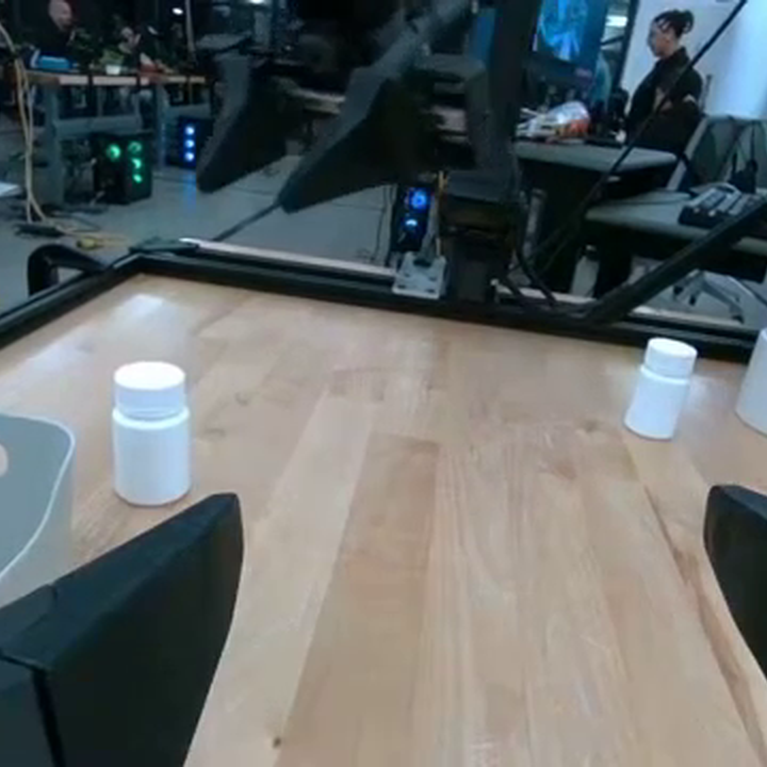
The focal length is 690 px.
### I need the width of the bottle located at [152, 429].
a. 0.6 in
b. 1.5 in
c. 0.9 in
b

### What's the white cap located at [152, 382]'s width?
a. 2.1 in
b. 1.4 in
b

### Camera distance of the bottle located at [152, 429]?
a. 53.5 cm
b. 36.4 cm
b

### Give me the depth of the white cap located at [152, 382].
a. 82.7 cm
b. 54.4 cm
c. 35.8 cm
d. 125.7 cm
c

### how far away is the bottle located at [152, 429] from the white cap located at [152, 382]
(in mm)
25 mm

